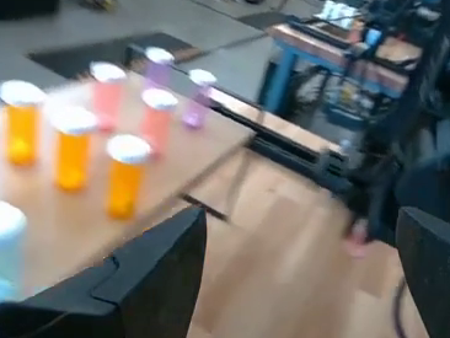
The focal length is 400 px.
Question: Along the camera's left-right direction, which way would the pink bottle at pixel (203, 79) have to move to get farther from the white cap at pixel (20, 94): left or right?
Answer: Right.

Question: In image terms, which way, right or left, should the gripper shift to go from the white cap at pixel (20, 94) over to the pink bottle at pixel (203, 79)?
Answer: Right.

